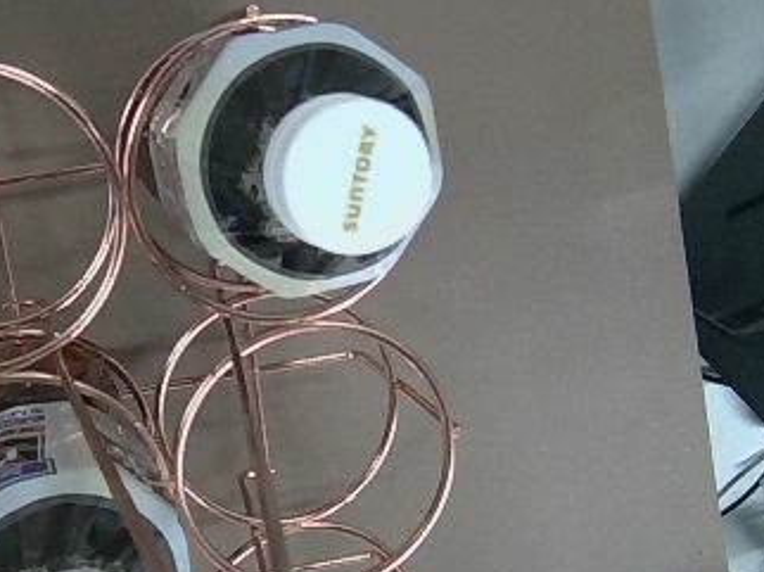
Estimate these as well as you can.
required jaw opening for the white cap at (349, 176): 38 mm
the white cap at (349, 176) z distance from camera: 236 mm
